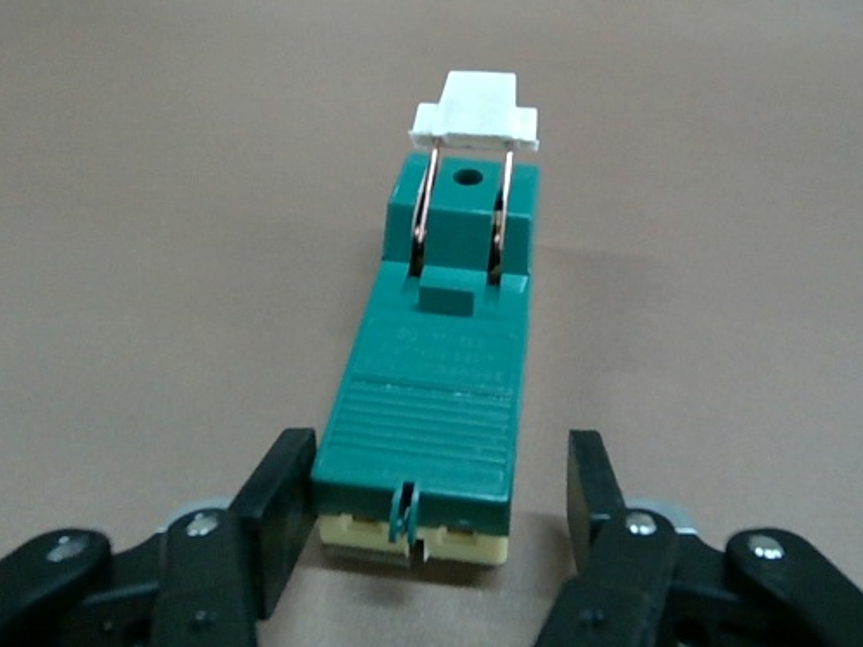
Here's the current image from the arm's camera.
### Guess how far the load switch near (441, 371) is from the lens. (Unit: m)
About 0.162 m.

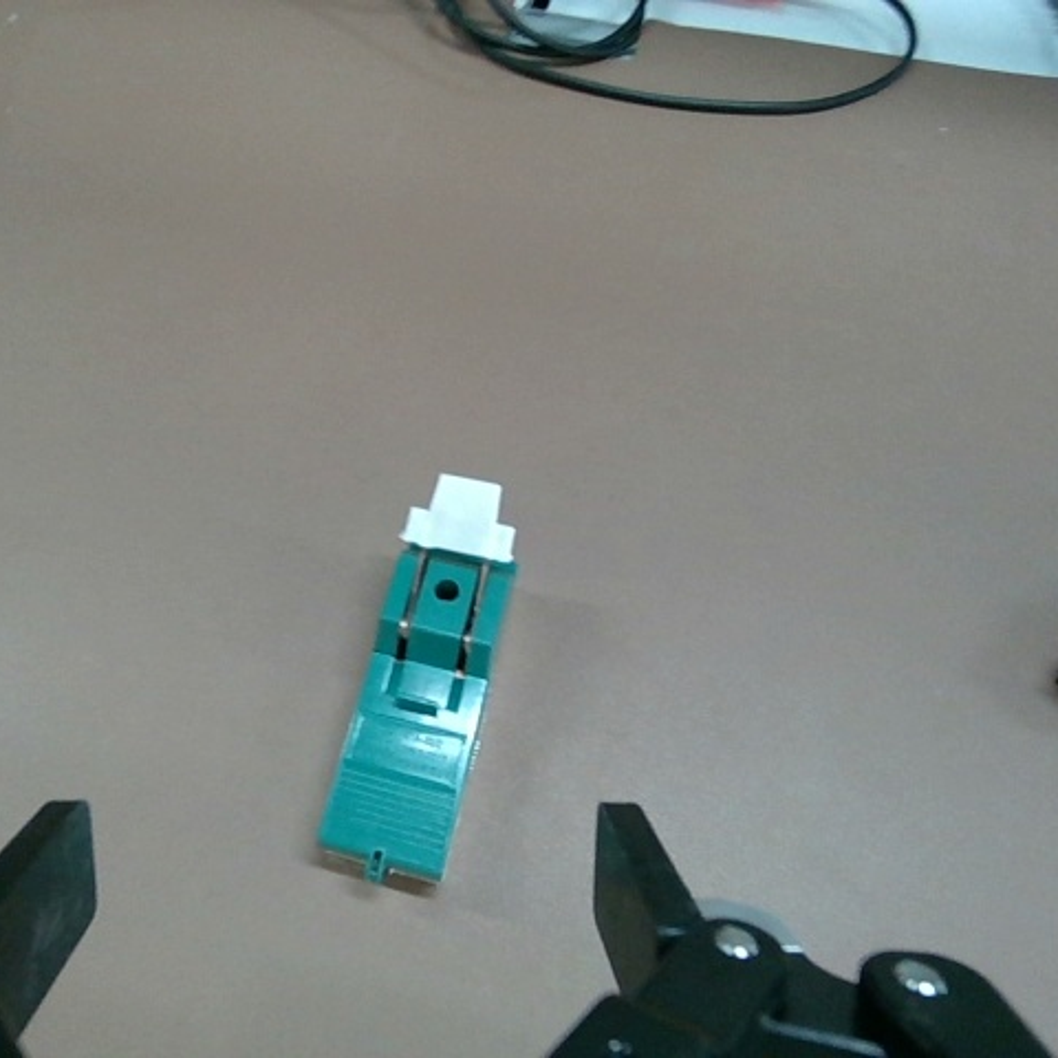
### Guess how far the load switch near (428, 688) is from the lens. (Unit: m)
About 0.297 m.

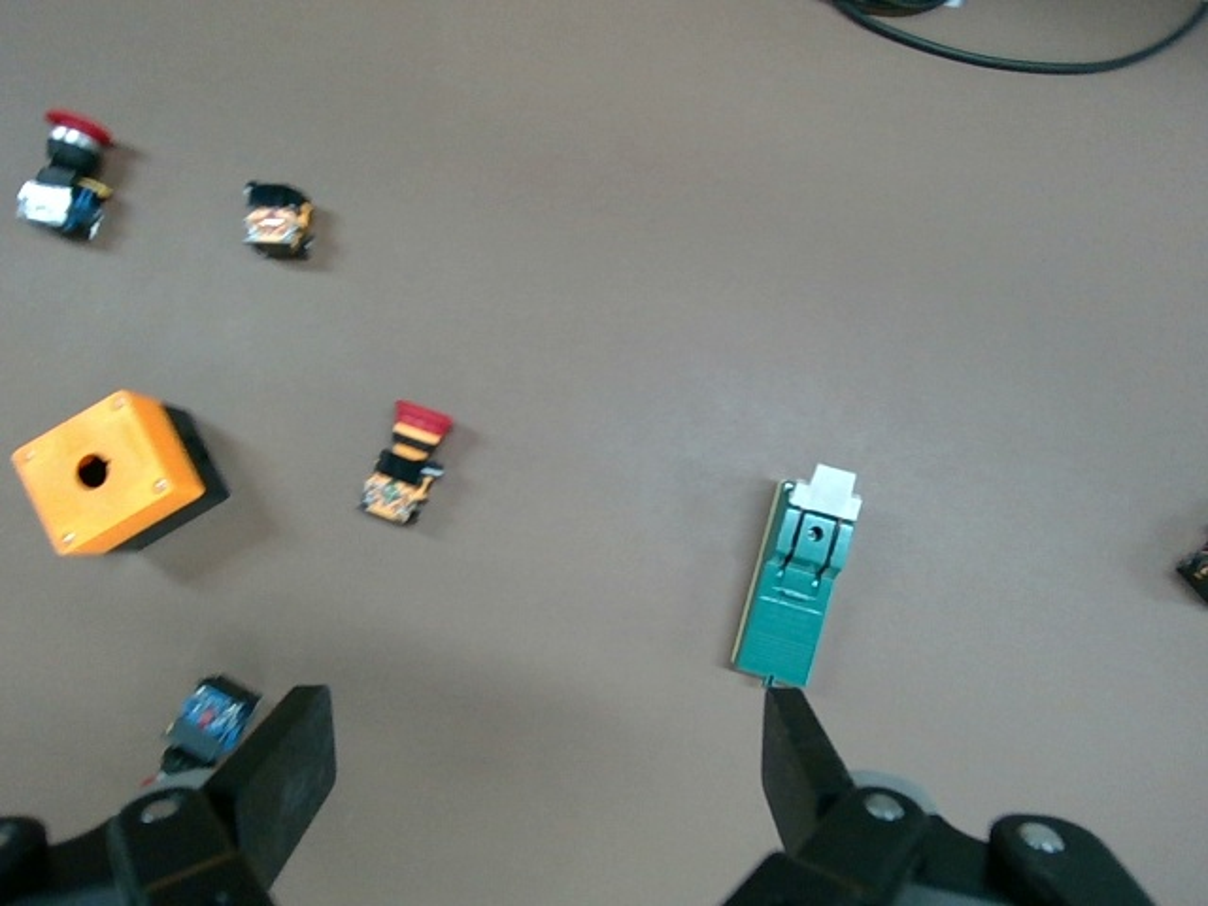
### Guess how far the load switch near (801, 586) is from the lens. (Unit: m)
About 0.440 m.

